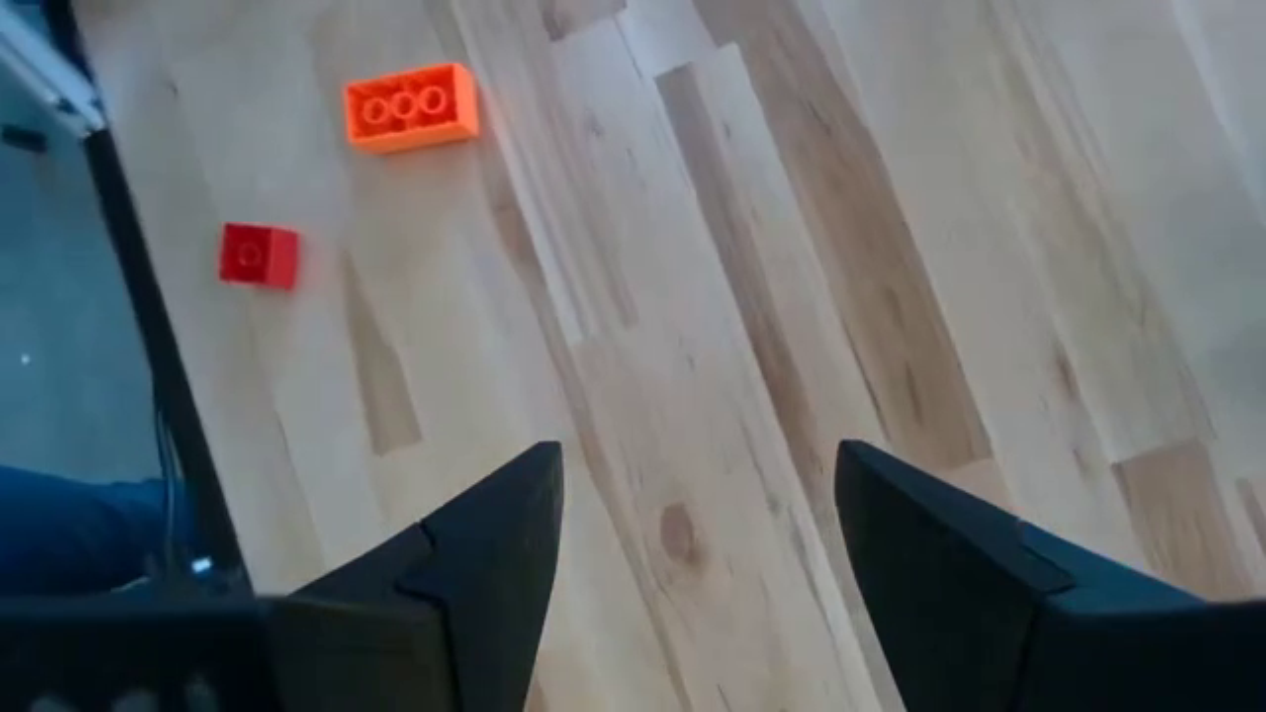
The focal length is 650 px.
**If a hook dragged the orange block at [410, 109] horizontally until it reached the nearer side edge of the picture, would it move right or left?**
Left.

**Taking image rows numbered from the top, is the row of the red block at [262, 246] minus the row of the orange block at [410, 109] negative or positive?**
Positive.

